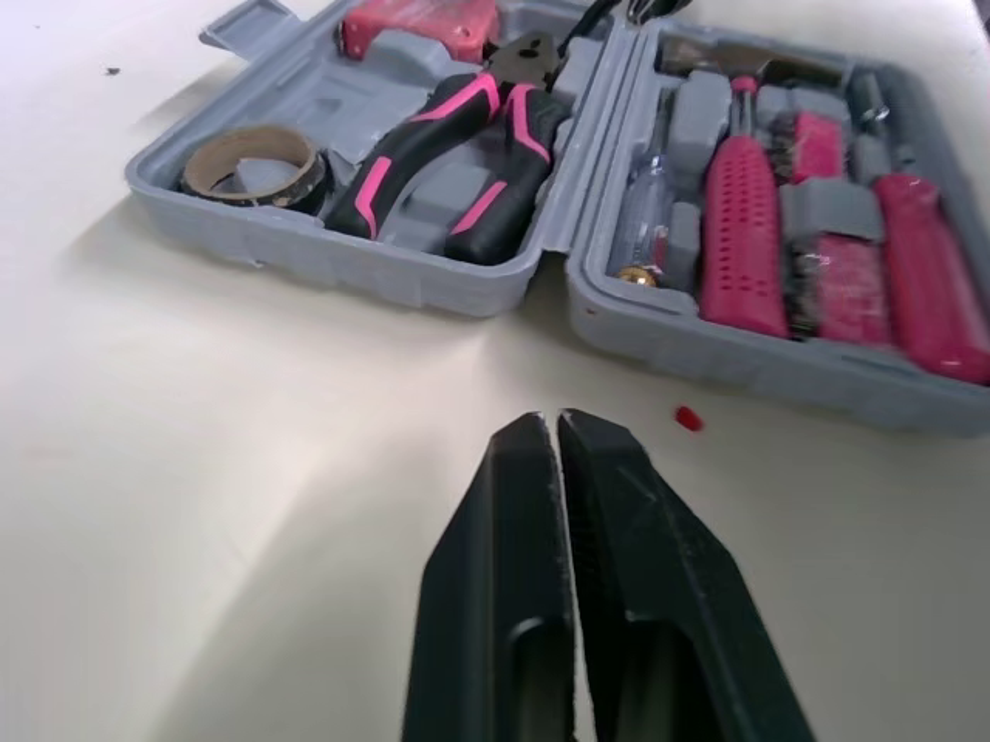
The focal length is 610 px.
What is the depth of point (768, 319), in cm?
15.0
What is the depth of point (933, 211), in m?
0.186
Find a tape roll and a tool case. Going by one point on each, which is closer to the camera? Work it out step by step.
Tape roll: at (214, 161), depth ≈ 18.2 cm
Tool case: at (300, 85), depth ≈ 22.3 cm
Depths: 18.2 < 22.3
Answer: tape roll
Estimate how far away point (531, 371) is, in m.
0.152
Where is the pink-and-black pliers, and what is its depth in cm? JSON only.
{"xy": [511, 85], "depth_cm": 22.0}
